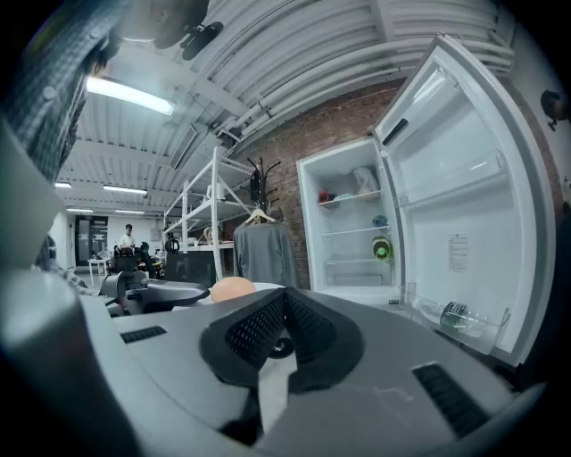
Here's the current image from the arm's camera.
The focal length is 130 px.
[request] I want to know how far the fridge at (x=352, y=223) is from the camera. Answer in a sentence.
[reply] The distance from the camera to the fridge at (x=352, y=223) comes out to 96.9 centimeters.
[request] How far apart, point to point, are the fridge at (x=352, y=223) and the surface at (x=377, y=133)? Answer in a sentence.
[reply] Taking depth into account, the fridge at (x=352, y=223) and the surface at (x=377, y=133) are 66.1 centimeters apart.
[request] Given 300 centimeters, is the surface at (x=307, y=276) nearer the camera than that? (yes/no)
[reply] yes
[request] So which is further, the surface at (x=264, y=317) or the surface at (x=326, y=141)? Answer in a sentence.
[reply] Comparing the surface at (x=264, y=317) with the surface at (x=326, y=141), the object at greater depth is the surface at (x=326, y=141).
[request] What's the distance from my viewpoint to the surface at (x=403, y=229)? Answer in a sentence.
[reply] The distance from the camera to the surface at (x=403, y=229) comes out to 40.4 centimeters.
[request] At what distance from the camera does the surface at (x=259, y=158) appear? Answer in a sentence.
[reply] In camera coordinates, the surface at (x=259, y=158) has a depth of 173.0 centimeters.
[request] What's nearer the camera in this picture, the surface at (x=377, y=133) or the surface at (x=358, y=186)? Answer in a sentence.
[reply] Of the surface at (x=377, y=133) and the surface at (x=358, y=186), the shallower in depth is the surface at (x=377, y=133).
